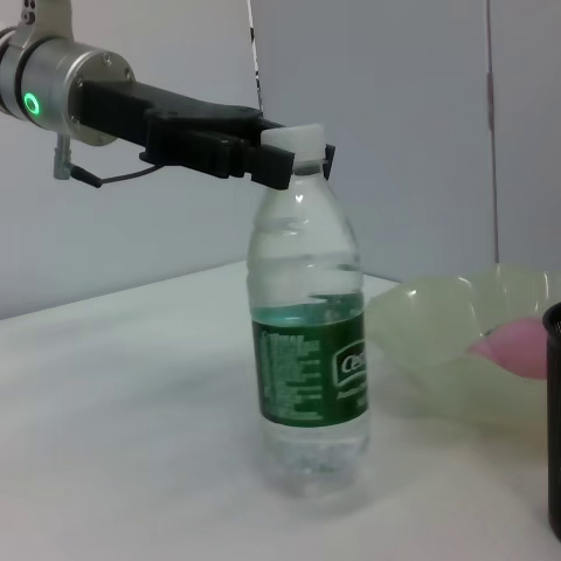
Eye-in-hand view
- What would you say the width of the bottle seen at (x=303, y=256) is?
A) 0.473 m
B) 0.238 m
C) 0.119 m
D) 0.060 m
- D
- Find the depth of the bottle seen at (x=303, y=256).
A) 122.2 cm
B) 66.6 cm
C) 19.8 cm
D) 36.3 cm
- D
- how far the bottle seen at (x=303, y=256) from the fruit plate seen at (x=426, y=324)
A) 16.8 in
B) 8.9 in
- B
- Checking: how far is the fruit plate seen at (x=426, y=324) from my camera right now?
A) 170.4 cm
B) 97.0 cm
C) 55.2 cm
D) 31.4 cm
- C
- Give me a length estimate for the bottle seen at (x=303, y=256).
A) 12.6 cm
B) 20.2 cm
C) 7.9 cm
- B
